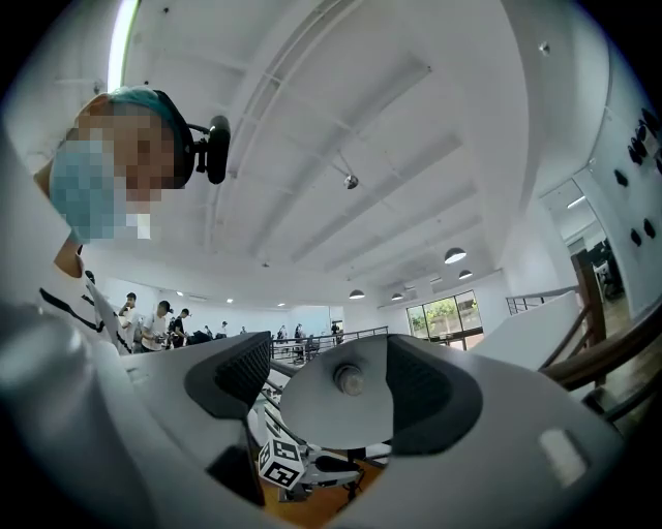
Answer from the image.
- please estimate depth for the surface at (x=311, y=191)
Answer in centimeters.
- 305.6 cm
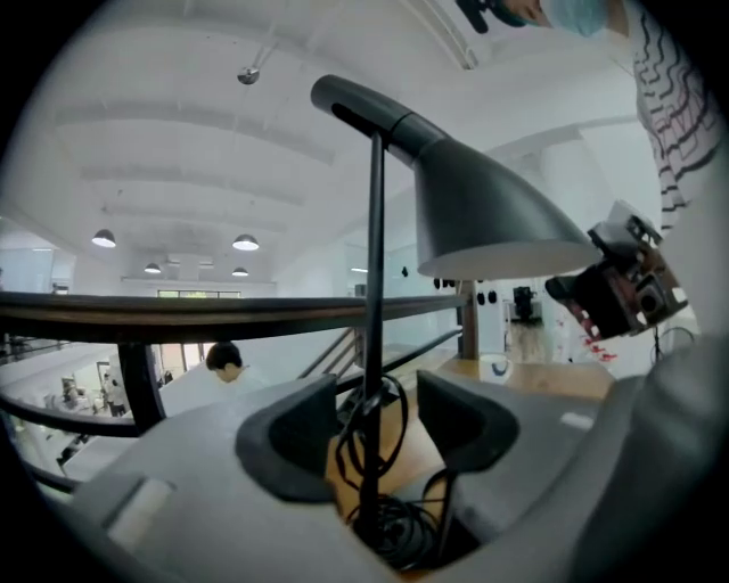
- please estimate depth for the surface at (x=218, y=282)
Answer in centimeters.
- 522.1 cm
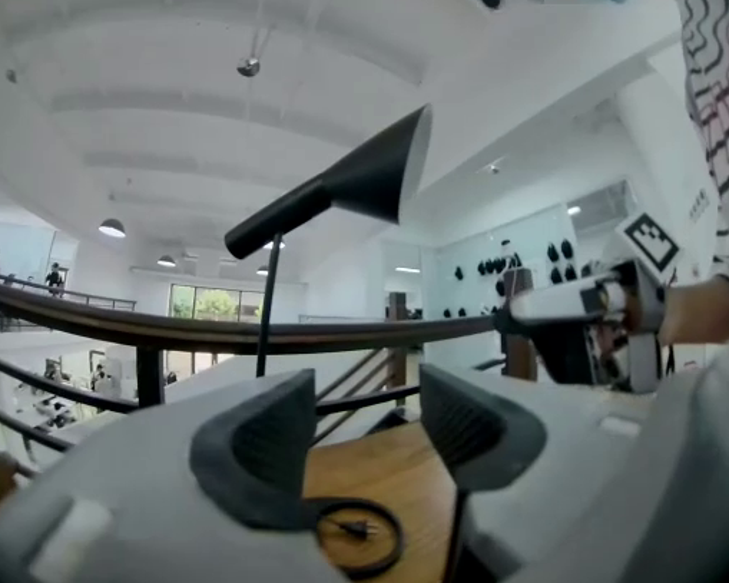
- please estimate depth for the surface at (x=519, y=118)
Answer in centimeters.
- 109.1 cm
